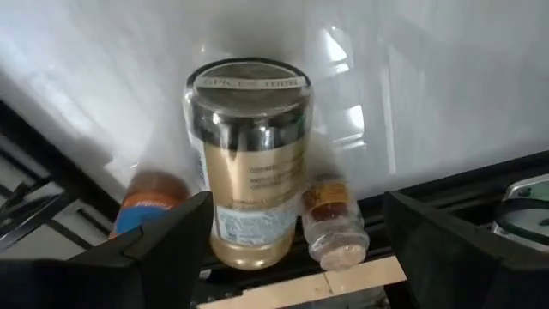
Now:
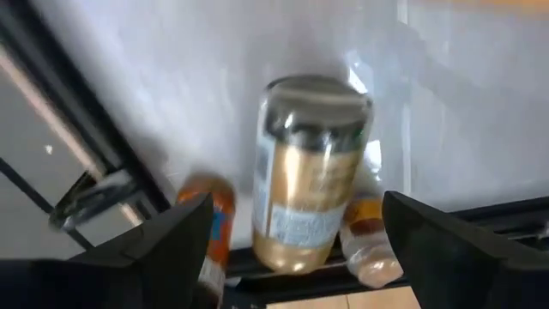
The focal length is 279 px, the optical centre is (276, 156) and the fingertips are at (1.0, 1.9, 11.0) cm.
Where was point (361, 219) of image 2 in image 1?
[322, 204]
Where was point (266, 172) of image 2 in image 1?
[203, 174]
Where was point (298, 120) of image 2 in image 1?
[225, 117]
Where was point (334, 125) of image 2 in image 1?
[267, 117]
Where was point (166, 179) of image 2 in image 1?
[111, 183]
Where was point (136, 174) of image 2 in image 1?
[71, 184]
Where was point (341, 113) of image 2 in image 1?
[275, 102]
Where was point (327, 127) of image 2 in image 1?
[260, 121]
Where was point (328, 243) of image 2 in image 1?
[286, 234]
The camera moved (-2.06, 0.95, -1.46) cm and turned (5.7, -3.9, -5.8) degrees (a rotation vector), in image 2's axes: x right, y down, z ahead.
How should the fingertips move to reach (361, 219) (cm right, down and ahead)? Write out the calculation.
Same point in image 1: (322, 204)
Lens distortion: small
Corrected for the turn = (322, 204) rotated by (-5.7, 3.9, 5.8) degrees = (336, 240)
Shift in x = 336 - 361 = -25 px
Pixels from centre = 336 - 276 = 60 px
Depth = (focal length * move right - pixels from centre * move ahead) / shift = (279 * (-2.06) - 60 * (-1.46)) / (-25) = (-574.74 - (-87.6)) / (-25) = -487.14 / (-25) = 19.5 cm
Right of the camera = (x - centre x) * depth / focal length = (361 - 276) * 19.5 / 279 = 5.9 cm
Down from the camera = (y - centre y) * depth / focal length = (219 - 156) * 19.5 / 279 = 4.4 cm
Offset = (right, down, depth) - fingertips = (5.9, 4.4, 19.5) - (1.0, 1.9, 11.0) = (4.9, 2.5, 8.5) cm
If I closed now, would that point be between the fingertips? no
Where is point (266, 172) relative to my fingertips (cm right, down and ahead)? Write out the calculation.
Same point in image 1: (203, 174)
Lens distortion: small
Corrected for the turn = (203, 174) rotated by (-5.7, 3.9, 5.8) degrees = (219, 195)
Shift in x = 219 - 266 = -47 px
Pixels from centre = 219 - 276 = -57 px
Depth = (focal length * move right - pixels from centre * move ahead) / shift = (279 * (-2.06) - (-57) * (-1.46)) / (-47) = (-574.74 - 83.22) / (-47) = -657.96 / (-47) = 14.0 cm
Right of the camera = (x - centre x) * depth / focal length = (266 - 276) * 14.0 / 279 = -0.5 cm
Down from the camera = (y - centre y) * depth / focal length = (172 - 156) * 14.0 / 279 = 0.8 cm
Offset = (right, down, depth) - fingertips = (-0.5, 0.8, 14.0) - (1.0, 1.9, 11.0) = (-1.5, -1.1, 3.0) cm
If I closed now, would that point be between the fingertips? no
